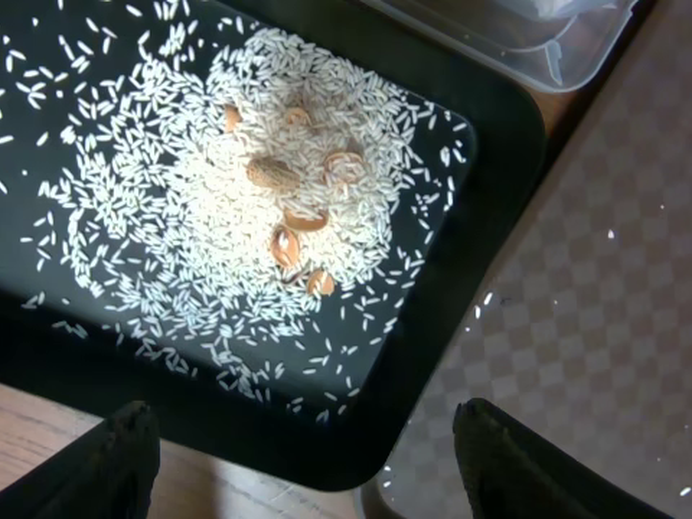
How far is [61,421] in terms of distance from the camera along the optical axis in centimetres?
22.4

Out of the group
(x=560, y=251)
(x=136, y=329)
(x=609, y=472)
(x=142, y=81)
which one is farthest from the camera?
(x=609, y=472)

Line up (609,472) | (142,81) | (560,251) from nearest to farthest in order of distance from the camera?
(142,81), (560,251), (609,472)

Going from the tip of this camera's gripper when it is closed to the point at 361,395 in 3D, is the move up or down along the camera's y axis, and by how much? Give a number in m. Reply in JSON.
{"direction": "down", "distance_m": 0.035}

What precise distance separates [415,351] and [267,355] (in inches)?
2.82

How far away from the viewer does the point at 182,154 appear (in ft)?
0.659

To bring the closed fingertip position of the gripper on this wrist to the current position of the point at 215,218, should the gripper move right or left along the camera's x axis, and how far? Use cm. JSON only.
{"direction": "left", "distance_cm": 5.0}

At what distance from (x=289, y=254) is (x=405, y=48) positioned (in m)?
0.099

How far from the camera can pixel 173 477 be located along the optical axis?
240mm

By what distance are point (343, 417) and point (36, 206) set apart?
7.02 inches

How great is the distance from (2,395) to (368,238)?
0.197m

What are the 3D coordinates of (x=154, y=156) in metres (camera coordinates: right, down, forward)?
(-0.085, -0.046, 0.200)

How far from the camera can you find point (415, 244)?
0.227 m

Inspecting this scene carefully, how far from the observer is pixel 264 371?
0.757ft

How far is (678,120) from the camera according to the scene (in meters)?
0.230

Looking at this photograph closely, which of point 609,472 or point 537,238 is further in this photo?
point 609,472

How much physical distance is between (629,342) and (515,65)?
15.2 centimetres

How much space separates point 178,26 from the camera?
19.0 centimetres

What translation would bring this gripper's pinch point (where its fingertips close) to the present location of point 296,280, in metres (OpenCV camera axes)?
(-0.014, -0.024, 0.125)

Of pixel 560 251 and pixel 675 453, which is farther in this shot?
pixel 675 453

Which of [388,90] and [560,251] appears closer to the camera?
[388,90]

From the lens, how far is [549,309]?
24.3cm

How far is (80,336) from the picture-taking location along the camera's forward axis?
0.213 m

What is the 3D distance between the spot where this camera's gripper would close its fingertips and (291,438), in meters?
0.143

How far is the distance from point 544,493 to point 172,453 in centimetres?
22.0

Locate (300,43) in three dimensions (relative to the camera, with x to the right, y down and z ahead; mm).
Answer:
(-20, -92, 199)

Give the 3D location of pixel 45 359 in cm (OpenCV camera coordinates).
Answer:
(-13.6, 4.6, 20.0)
